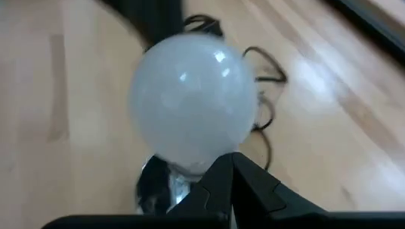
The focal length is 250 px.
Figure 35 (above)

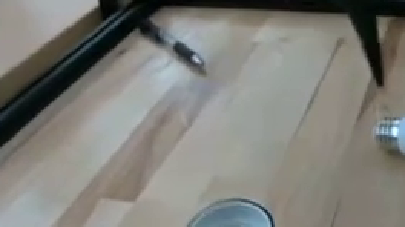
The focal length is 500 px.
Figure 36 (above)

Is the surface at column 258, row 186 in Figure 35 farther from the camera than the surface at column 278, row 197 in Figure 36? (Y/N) N
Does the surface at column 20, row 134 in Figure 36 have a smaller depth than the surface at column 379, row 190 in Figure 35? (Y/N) N
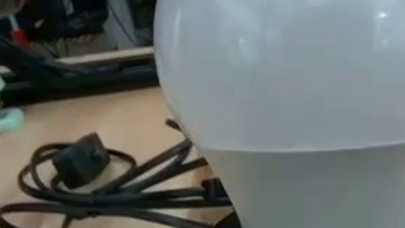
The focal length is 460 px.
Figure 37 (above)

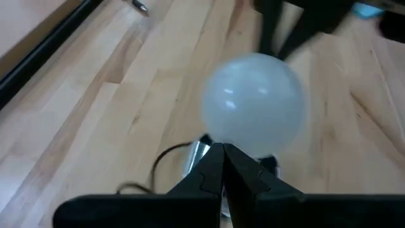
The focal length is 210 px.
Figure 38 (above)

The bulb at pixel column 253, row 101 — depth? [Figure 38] 3.9 inches
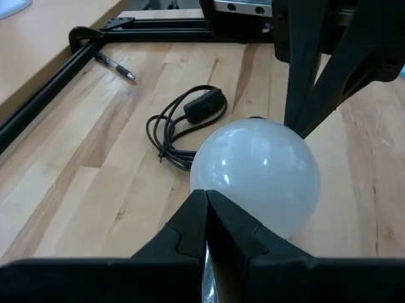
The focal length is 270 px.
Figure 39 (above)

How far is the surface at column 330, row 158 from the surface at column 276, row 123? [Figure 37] 0.4 inches
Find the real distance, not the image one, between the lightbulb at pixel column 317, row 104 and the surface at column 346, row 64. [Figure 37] 0.3 inches
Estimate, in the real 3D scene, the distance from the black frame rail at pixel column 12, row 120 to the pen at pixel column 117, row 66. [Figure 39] 7.5 inches
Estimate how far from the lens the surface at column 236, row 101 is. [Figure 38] 4.0 inches
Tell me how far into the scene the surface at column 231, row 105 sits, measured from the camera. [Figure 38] 4.0 inches
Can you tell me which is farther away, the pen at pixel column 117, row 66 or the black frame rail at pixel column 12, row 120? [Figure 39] the pen
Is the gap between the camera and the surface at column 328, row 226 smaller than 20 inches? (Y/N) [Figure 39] Y
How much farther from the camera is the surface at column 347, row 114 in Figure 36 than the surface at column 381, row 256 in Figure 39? 7.0 inches
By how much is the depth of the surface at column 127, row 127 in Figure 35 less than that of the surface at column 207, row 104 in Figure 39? 4.2 inches
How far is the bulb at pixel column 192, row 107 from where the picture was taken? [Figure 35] 4.1 inches
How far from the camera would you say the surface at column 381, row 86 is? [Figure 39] 15.6 inches
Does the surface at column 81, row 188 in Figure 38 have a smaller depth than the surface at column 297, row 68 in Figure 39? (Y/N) N
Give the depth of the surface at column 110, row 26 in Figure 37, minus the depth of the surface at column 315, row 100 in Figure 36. 66.3 inches
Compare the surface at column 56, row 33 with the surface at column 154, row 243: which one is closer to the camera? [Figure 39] the surface at column 154, row 243
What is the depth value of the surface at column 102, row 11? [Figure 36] 26.6 inches
